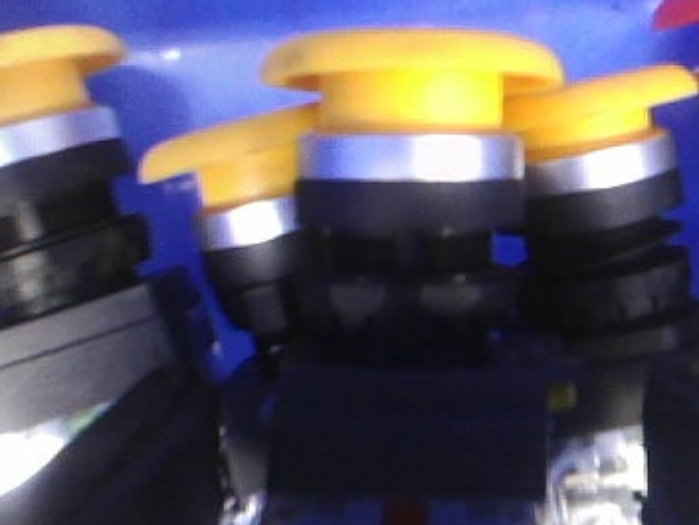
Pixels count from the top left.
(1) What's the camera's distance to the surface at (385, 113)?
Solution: 4.6 inches
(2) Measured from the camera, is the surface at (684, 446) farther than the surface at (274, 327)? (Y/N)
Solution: N
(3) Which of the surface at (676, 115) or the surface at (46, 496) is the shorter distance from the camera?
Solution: The surface at (46, 496)
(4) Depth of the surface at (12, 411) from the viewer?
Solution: 5.8 inches
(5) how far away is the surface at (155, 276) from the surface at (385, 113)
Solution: 2.1 inches
